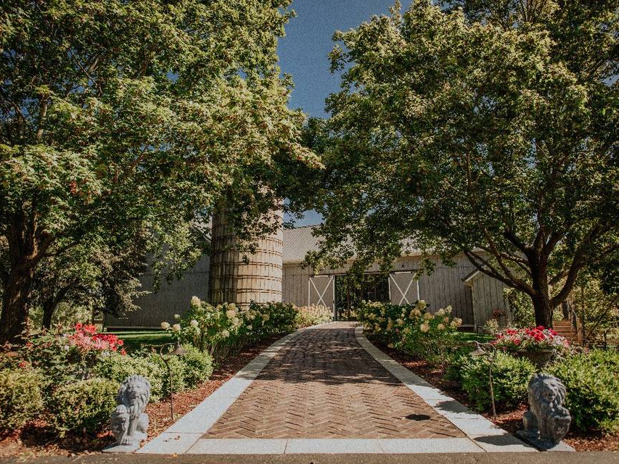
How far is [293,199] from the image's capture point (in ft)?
38.8

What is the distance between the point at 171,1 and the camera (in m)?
8.65

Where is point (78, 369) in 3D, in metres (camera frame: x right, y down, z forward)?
(-3.74, 2.22, 5.59)

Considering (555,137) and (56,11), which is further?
(555,137)

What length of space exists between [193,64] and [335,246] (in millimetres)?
6550

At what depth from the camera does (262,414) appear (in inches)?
213

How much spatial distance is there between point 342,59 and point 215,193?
5652mm

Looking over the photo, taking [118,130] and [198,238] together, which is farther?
[198,238]

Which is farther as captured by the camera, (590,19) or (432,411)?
(590,19)

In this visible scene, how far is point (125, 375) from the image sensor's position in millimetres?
5507

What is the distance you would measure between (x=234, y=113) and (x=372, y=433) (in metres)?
6.11

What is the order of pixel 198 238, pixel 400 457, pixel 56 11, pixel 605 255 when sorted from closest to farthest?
pixel 400 457, pixel 56 11, pixel 605 255, pixel 198 238

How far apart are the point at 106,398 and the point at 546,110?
33.7ft

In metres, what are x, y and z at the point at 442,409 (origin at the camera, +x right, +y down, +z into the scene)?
(2.07, 2.79, 5.61)

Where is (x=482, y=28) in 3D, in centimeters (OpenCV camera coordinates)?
(390, -461, 816)

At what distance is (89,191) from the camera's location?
6.26 m

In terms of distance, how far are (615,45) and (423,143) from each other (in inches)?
219

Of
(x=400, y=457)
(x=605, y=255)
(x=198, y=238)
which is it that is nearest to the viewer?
(x=400, y=457)

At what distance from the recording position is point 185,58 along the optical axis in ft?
26.2

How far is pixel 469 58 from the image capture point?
27.6 feet

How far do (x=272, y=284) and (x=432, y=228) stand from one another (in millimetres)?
8126

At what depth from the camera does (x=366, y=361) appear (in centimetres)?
964

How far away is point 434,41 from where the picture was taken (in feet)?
28.4
